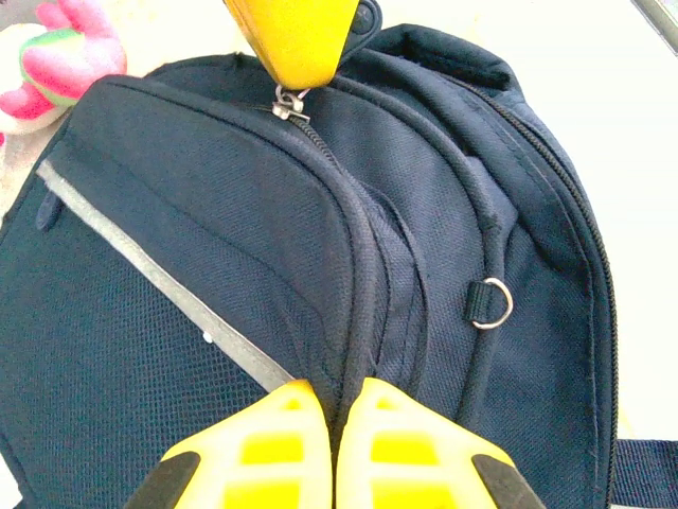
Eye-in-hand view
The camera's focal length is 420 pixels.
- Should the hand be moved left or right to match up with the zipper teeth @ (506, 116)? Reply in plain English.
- Right, judging by the image.
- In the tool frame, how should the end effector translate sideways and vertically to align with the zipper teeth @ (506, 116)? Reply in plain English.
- You'd move 6.1 centimeters right and 5.2 centimeters up.
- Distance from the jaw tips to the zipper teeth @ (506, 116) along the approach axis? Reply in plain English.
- Something like 8.7 centimeters.
